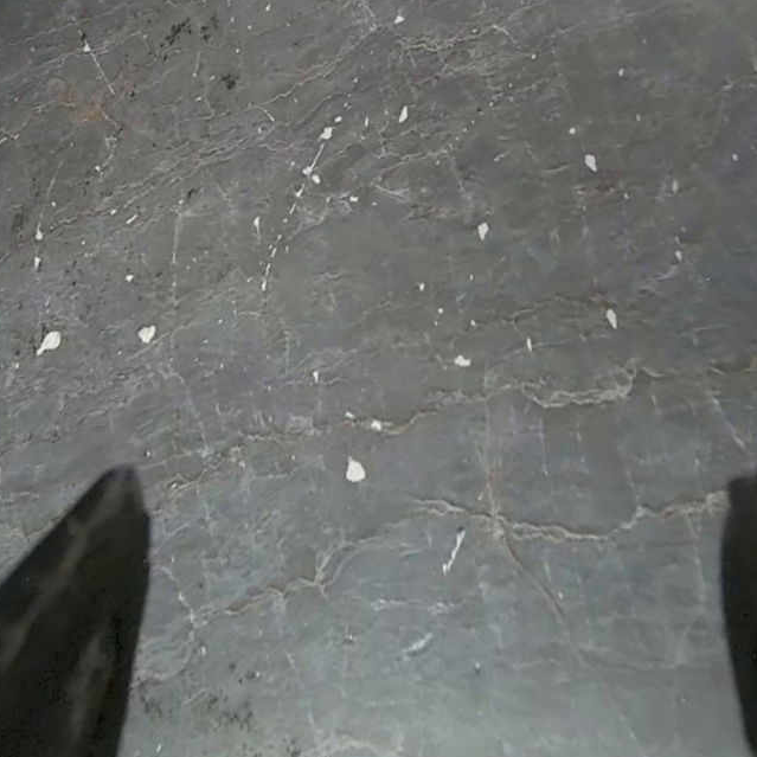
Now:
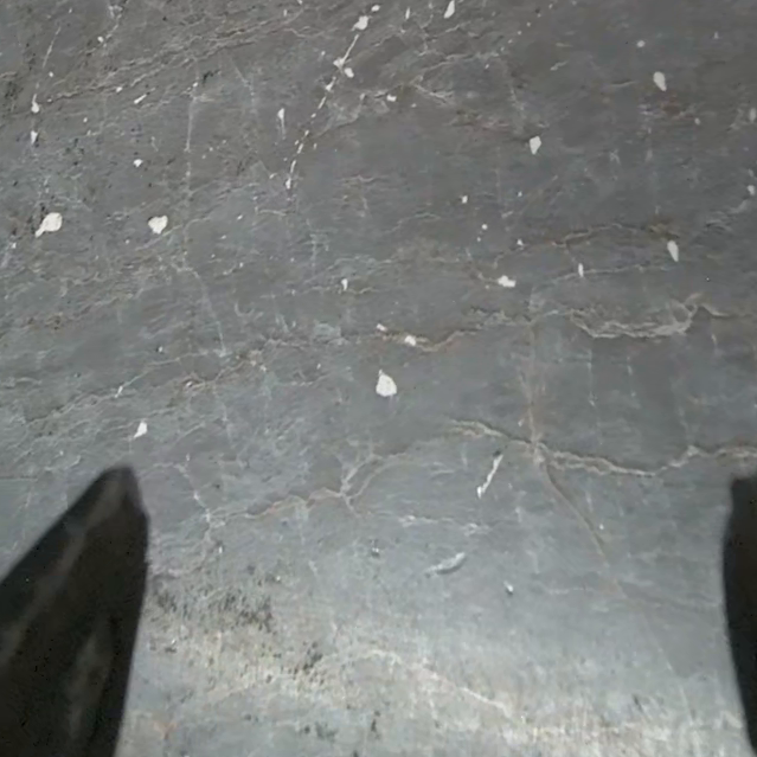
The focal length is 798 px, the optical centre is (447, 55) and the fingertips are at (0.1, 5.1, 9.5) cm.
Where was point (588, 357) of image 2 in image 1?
[539, 427]
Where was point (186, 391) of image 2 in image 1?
[171, 493]
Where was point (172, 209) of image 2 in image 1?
[159, 318]
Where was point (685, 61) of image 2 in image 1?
[612, 142]
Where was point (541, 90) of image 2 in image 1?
[487, 180]
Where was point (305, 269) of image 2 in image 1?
[280, 365]
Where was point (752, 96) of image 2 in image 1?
[673, 169]
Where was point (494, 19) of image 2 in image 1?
[442, 120]
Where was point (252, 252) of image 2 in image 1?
[232, 353]
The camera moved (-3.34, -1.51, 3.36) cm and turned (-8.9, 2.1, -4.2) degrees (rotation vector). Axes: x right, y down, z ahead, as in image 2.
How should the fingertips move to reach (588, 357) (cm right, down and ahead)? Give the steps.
In image 1: (539, 427)
Lens distortion: small
With the camera's turn undone = (539, 427) rotated by (8.9, -2.1, 4.2) degrees = (484, 289)
Parallax in x = 484 - 588 = -104 px
Pixels from centre = 484 - 447 = 37 px
Depth = (focal length * move right - pixels from centre * move ahead) / parallax = (798 * (-3.34) - 37 * 3.36) / (-104) = (-2665.32 - 124.32) / (-104) = -2789.64 / (-104) = 26.8 cm
Right of the camera: about 4.7 cm
Down from the camera: about 9.5 cm
Offset = (right, down, depth) - fingertips = (4.7, 9.5, 26.8) - (0.1, 5.1, 9.5) = (4.6, 4.4, 17.3) cm
Between the fingers? no
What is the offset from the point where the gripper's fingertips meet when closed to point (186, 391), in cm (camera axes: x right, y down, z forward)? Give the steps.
In image 1: (171, 493)
Lens distortion: small, but non-square pixels can throw off triangulation
Estimated depth: about 30.2 cm
Right of the camera: about -9.9 cm
Down from the camera: about 11.9 cm
Offset = (right, down, depth) - fingertips = (-9.9, 11.9, 30.2) - (0.1, 5.1, 9.5) = (-10.0, 6.8, 20.7) cm
Between the fingers? no
